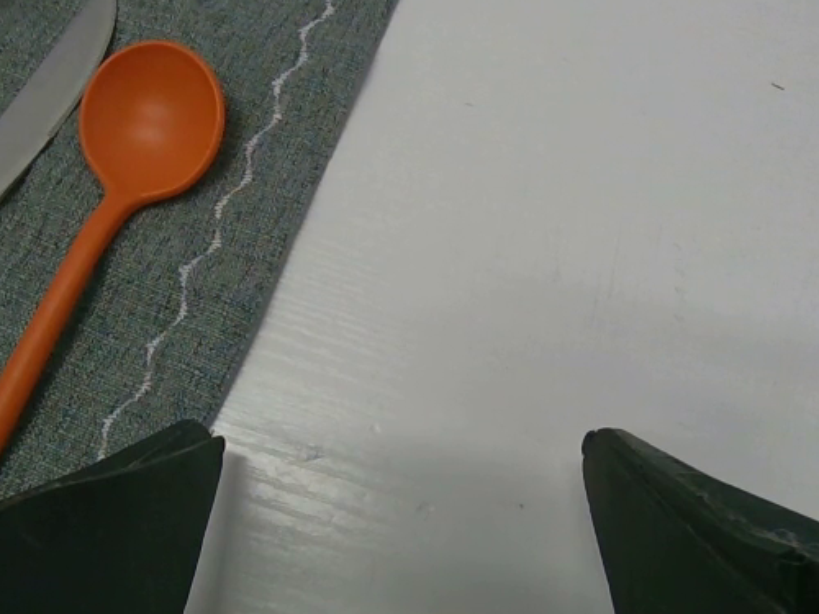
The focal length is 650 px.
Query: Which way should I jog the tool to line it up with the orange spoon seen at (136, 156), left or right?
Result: left
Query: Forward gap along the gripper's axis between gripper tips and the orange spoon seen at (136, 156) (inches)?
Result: 3.1 in
